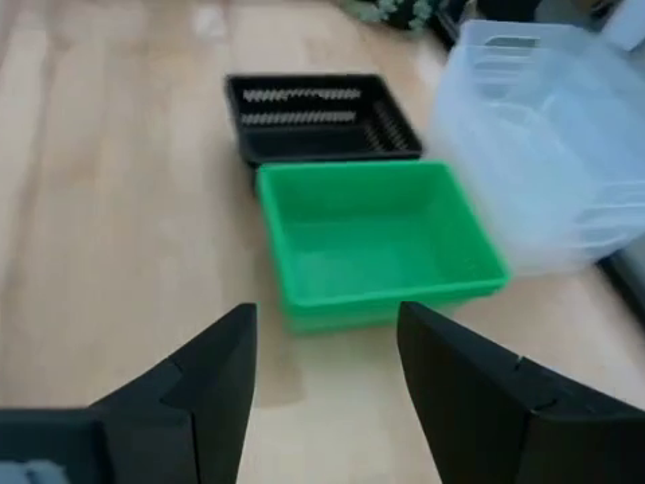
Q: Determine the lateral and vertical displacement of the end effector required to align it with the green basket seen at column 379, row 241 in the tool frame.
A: right by 69 millimetres, down by 71 millimetres
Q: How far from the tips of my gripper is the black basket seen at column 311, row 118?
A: 355 millimetres
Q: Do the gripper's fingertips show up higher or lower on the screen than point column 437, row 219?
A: lower
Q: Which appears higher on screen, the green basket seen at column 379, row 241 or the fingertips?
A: the green basket seen at column 379, row 241
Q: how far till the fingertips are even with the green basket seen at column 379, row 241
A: 248 millimetres
